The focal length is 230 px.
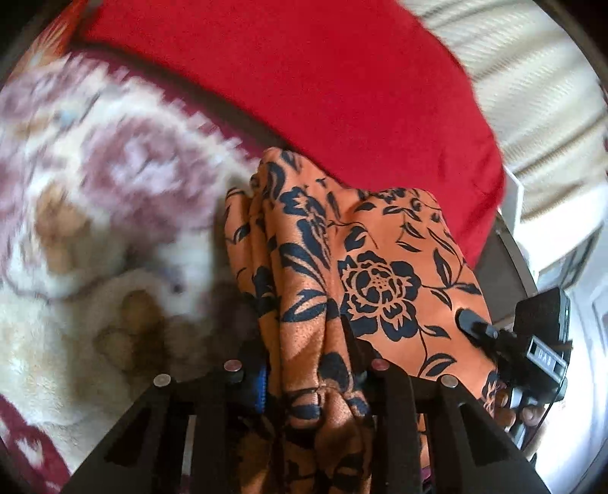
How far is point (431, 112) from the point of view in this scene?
0.399m

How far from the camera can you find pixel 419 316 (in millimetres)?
150

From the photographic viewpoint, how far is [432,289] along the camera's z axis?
164 mm

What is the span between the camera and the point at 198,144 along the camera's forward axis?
21.5 cm

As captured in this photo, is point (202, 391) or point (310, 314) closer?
point (202, 391)

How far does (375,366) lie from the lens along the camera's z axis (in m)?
0.080

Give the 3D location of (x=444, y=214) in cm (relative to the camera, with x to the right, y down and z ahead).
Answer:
(37.7, -12.3, 53.7)

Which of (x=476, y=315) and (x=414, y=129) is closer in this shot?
(x=476, y=315)

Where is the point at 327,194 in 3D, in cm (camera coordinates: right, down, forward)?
(1.8, -5.1, 17.4)

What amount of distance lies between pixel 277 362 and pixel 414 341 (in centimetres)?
10.1

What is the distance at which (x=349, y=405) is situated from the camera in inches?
2.72

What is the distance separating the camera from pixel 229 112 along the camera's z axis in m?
0.295

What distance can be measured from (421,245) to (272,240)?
143 mm

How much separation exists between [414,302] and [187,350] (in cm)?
16.1

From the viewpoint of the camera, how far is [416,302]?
0.511 feet

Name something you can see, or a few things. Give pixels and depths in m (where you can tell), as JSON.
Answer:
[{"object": "orange cloth", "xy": [380, 266], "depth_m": 0.166}, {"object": "plush floral blanket", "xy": [95, 228]}, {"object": "red cushion", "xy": [323, 83], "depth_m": 0.318}, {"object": "cream curtain", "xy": [532, 95]}]

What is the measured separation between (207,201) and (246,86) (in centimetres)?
23.5

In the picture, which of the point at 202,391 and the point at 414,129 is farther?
the point at 414,129
